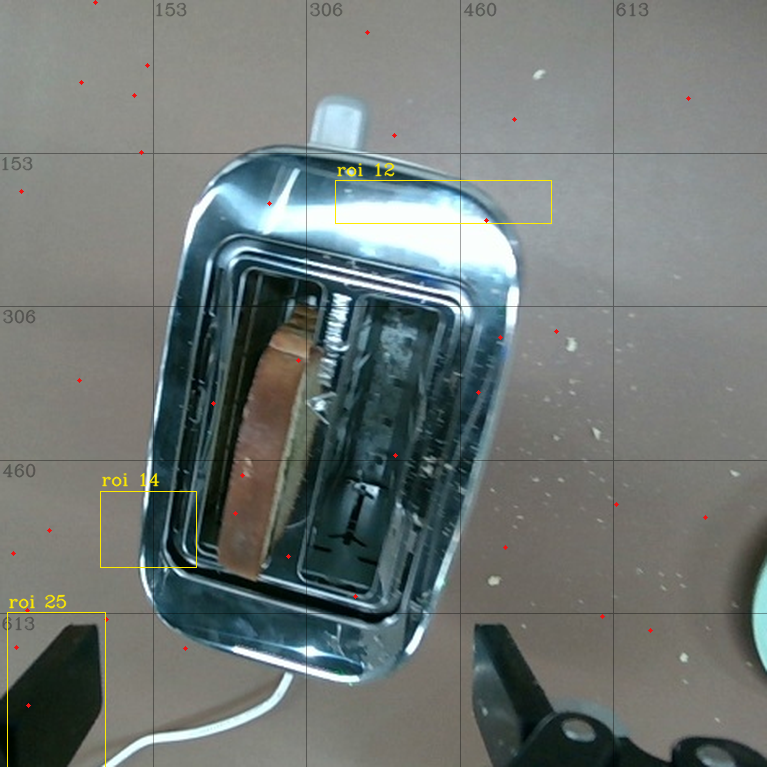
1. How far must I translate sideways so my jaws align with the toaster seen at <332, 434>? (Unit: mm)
It comes to 12 mm to the right.
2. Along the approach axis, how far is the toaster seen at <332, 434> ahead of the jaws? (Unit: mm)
136 mm or so.
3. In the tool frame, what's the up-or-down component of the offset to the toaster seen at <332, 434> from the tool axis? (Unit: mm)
Roughly 34 mm up.
